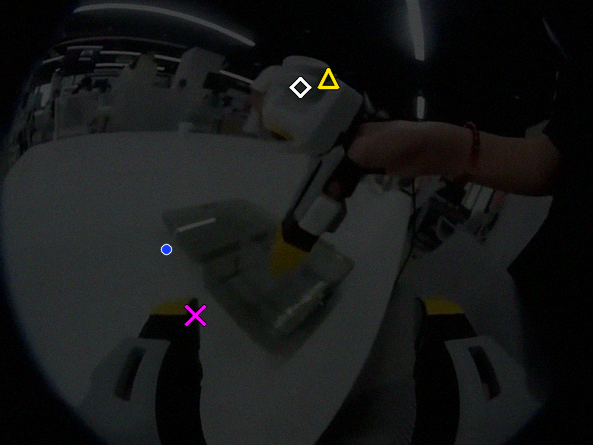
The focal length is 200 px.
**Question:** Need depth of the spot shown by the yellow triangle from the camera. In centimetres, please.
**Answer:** approx. 13.5 centimeters

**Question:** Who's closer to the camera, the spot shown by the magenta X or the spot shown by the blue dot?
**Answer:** the spot shown by the magenta X

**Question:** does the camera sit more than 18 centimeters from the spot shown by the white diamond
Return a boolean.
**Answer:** false

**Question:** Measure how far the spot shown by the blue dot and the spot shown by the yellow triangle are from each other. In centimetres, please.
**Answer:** approx. 27.3 centimeters

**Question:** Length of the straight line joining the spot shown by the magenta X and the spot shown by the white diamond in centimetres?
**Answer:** approx. 16.5 centimeters

